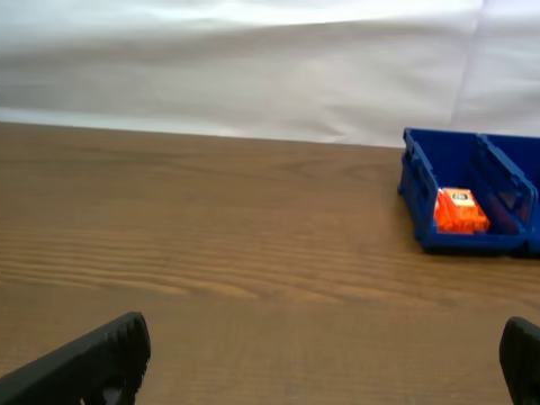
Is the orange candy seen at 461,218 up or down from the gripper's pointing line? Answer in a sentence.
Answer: In the gripper's own frame, the vertical direction toward the orange candy seen at 461,218 is down.
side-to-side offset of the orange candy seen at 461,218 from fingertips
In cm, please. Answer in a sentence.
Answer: Measured sideways from the fingers, the position of the orange candy seen at 461,218 is 13.2 cm to the right.
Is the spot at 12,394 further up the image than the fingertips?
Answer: No.
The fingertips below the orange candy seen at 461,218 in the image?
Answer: Yes.
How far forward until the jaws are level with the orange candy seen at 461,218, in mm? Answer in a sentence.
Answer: Along where the gripper points, the separation between its tips and the orange candy seen at 461,218 is 267 mm.
